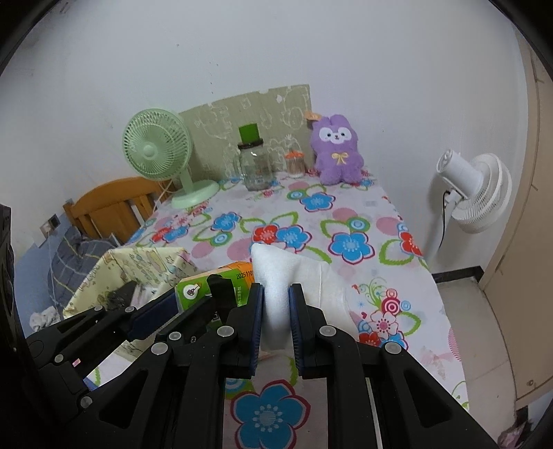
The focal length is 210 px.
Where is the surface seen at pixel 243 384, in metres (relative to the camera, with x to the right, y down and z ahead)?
(-0.037, 0.171, 0.201)

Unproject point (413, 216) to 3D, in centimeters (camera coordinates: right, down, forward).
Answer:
(57.0, -8.4, 73.9)

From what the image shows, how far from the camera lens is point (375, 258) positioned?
1.048 ft

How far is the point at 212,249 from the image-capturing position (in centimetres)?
41.9

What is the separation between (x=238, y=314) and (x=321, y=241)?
304 mm

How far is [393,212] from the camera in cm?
41.1

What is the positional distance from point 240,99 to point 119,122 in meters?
0.533

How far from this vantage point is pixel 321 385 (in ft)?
0.614

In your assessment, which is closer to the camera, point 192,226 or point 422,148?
point 192,226

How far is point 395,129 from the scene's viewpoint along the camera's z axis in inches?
21.83

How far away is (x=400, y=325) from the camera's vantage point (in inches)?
8.63

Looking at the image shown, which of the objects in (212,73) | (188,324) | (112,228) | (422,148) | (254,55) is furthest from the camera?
(112,228)

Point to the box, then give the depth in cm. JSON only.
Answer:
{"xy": [138, 263], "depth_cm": 29.8}

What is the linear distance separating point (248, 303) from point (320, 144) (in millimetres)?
544

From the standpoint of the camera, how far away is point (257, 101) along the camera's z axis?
1.862ft

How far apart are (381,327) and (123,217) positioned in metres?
1.115

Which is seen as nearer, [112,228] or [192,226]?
[192,226]

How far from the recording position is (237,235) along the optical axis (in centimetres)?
44.1
